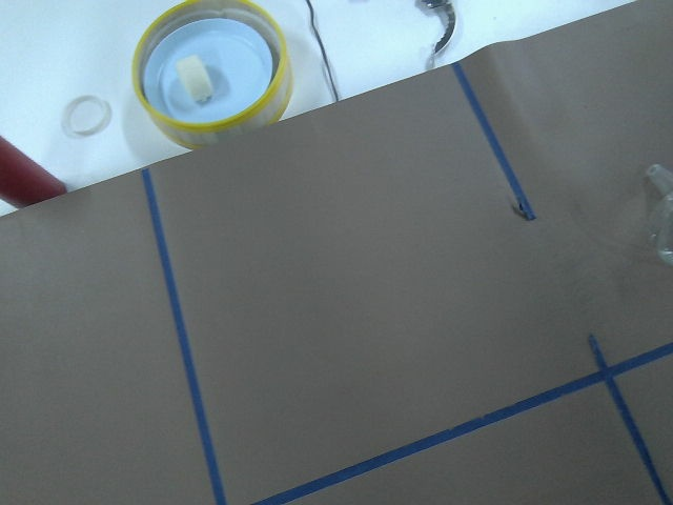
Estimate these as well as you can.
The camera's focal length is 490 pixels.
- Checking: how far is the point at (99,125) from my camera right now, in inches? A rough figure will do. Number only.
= 22
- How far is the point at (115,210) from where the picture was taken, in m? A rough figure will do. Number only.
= 0.51
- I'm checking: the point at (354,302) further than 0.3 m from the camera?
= yes
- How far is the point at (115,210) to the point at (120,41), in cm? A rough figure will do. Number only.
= 25
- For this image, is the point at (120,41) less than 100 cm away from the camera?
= yes
